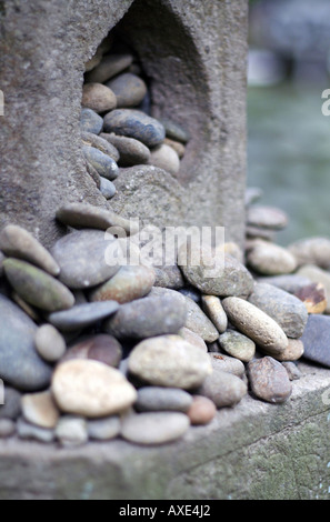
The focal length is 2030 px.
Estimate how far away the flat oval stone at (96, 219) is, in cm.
140.3
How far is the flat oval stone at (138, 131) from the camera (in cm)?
149.9
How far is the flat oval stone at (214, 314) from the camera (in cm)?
144.1
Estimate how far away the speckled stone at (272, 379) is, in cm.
140.3
